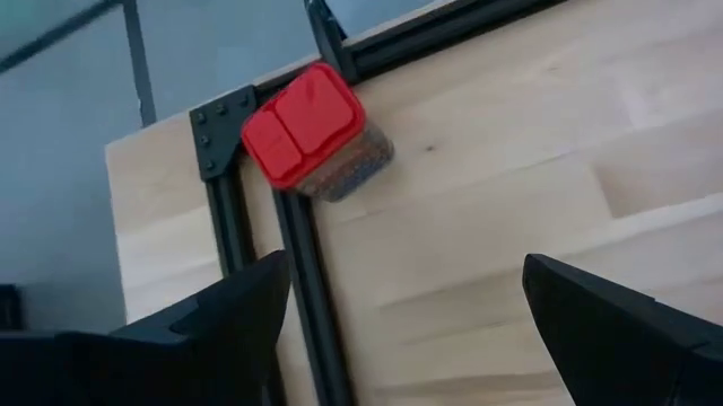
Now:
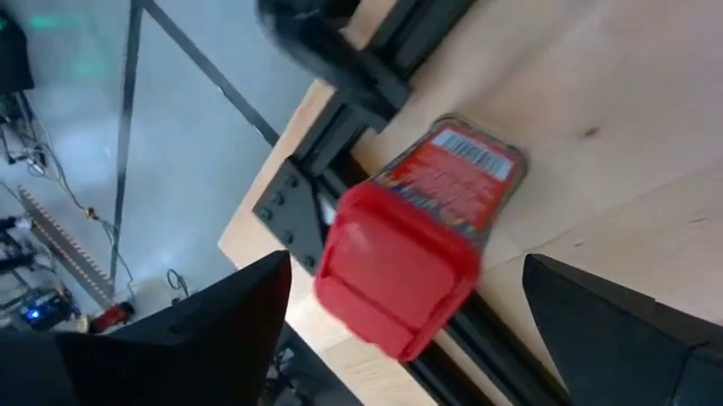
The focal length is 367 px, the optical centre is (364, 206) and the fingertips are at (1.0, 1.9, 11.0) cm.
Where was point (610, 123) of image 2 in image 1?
[448, 144]
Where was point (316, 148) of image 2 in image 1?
[276, 90]
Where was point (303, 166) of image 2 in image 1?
[259, 97]
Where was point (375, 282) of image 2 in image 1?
[300, 115]
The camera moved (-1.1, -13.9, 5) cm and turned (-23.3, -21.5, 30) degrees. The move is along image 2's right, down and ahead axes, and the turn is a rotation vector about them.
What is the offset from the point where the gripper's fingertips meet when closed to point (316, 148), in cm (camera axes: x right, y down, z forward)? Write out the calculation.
Match in image 1: (276, 90)
Lens distortion: small
Corrected for the turn = (276, 90) rotated by (23.3, 21.5, -30) degrees = (311, -53)
Parallax in y = -53 - 148 = -201 px
Pixels from centre = -53 - 206 = -259 px
Depth = (focal length · move down - pixels from centre · move ahead) / parallax = (367 · (-13.9) - (-259) · 5) / (-201) = (-5101.3 - (-1295)) / (-201) = -3806.3 / (-201) = 18.9 cm
Right of the camera = (x - centre x) · depth / focal length = (316 - 364) · 18.9 / 367 = -2.5 cm
Down from the camera = (y - centre y) · depth / focal length = (148 - 206) · 18.9 / 367 = -3.0 cm
Offset = (right, down, depth) - fingertips = (-2.5, -3.0, 18.9) - (1.0, 1.9, 11.0) = (-3.5, -4.9, 7.9) cm
Between the fingers? no
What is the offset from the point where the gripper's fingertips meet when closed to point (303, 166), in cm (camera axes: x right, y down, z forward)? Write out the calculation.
Match in image 1: (259, 97)
Lens distortion: small
Corrected for the turn = (259, 97) rotated by (23.3, 21.5, -30) degrees = (301, -32)
Parallax in y = -32 - 166 = -198 px
Pixels from centre = -32 - 206 = -238 px
Depth = (focal length · move down - pixels from centre · move ahead) / parallax = (367 · (-13.9) - (-238) · 5) / (-198) = (-5101.3 - (-1190)) / (-198) = -3911.3 / (-198) = 19.8 cm
Right of the camera = (x - centre x) · depth / focal length = (303 - 364) · 19.8 / 367 = -3.3 cm
Down from the camera = (y - centre y) · depth / focal length = (166 - 206) · 19.8 / 367 = -2.2 cm
Offset = (right, down, depth) - fingertips = (-3.3, -2.2, 19.8) - (1.0, 1.9, 11.0) = (-4.3, -4.1, 8.8) cm
Between the fingers? no
